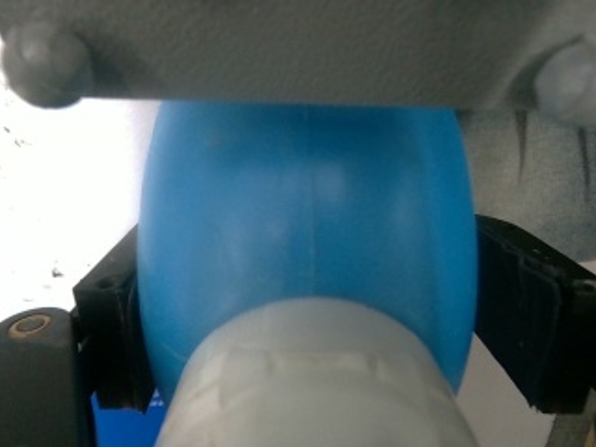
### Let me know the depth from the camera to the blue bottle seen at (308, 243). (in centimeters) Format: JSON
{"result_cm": 6.8}

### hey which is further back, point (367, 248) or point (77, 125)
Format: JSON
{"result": "point (77, 125)"}

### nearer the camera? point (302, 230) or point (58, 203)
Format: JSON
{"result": "point (302, 230)"}

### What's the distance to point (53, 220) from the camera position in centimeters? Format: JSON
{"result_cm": 25.7}

